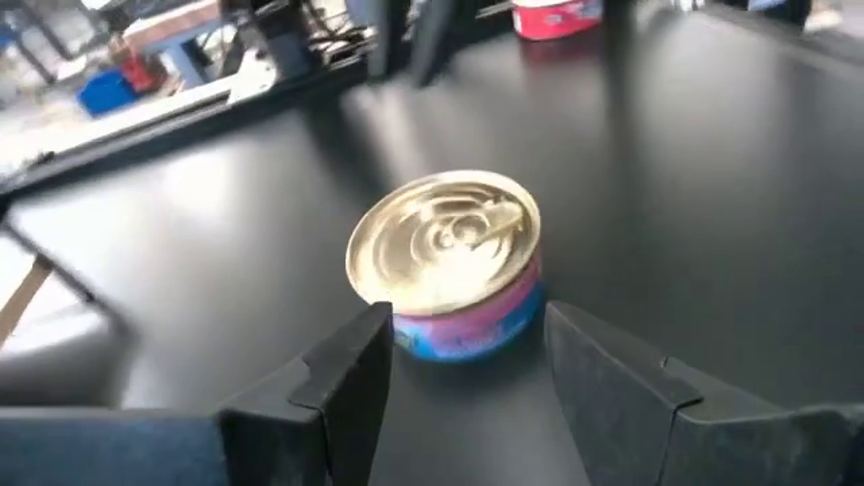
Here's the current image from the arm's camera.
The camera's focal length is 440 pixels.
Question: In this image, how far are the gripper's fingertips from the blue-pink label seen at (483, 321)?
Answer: About 57 millimetres.

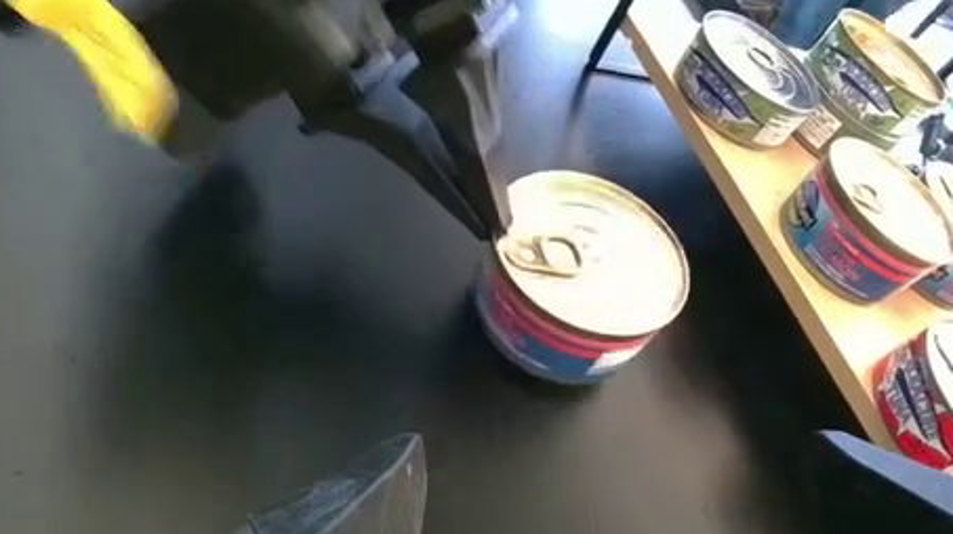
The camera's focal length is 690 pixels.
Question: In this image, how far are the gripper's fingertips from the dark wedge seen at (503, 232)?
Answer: About 170 millimetres.

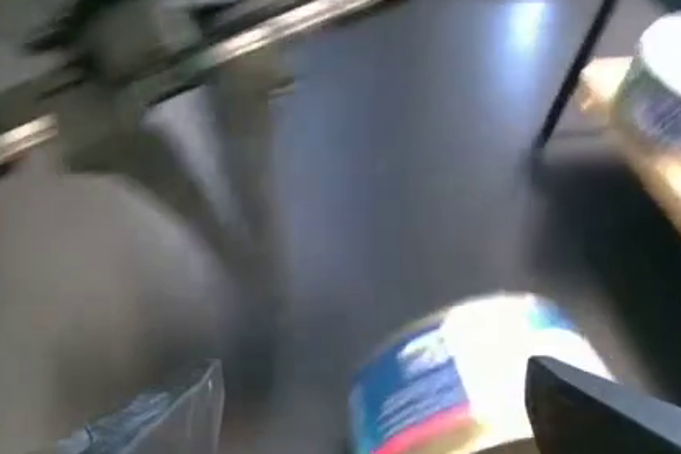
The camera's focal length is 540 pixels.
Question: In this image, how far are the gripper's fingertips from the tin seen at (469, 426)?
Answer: About 42 millimetres.

